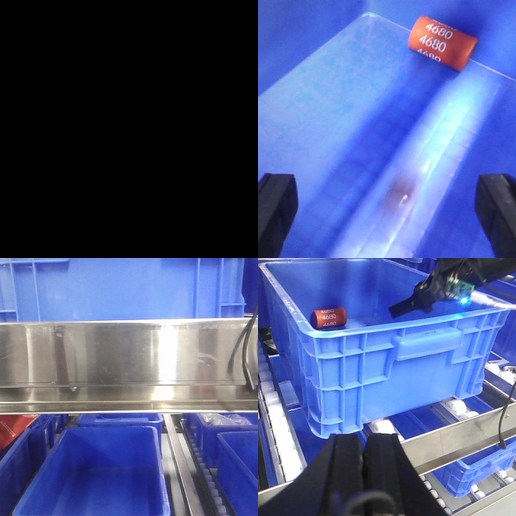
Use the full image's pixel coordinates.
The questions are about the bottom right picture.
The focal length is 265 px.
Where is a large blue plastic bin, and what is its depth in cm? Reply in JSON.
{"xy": [429, 346], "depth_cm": 35.5}
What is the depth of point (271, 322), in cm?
61.2
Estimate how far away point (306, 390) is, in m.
0.387
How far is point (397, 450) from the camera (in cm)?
9.6
